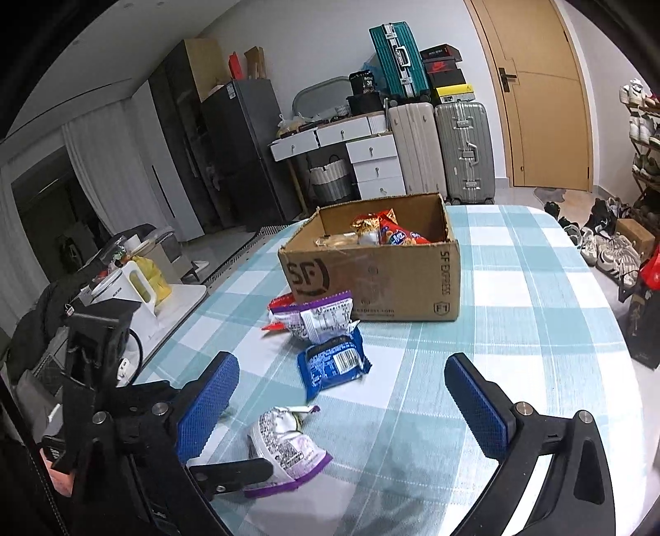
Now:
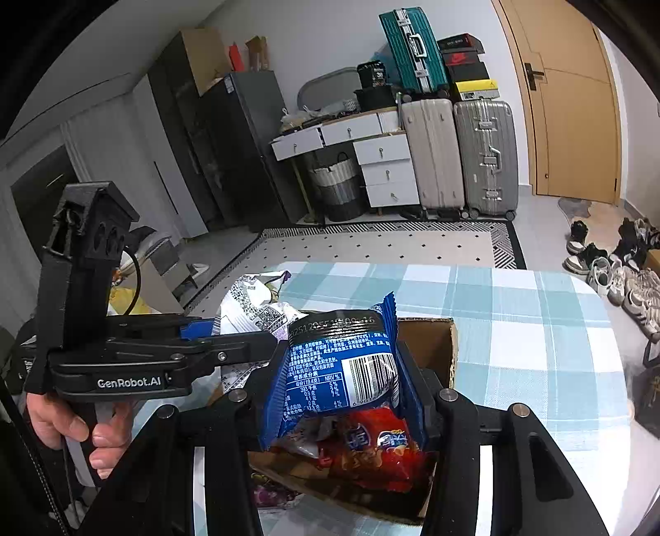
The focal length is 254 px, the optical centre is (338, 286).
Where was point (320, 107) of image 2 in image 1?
[313, 115]
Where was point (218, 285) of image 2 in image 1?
[221, 276]
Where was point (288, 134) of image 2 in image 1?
[286, 137]
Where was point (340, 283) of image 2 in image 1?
hidden
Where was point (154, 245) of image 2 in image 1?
[161, 236]
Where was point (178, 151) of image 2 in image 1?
[177, 155]
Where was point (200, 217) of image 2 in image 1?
[197, 220]
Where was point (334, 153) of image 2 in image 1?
[327, 155]
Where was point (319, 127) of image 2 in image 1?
[314, 130]
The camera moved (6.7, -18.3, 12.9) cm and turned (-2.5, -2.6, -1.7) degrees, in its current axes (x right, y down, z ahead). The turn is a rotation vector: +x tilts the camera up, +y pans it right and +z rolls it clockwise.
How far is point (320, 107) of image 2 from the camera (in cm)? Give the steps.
Same point in image 1: (313, 115)
Lens distortion: too large to triangulate
Depth by eye ≈ 194.5 cm
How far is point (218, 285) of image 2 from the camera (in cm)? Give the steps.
Same point in image 1: (221, 276)
Lens distortion: too large to triangulate
Depth by eye ≈ 178.3 cm
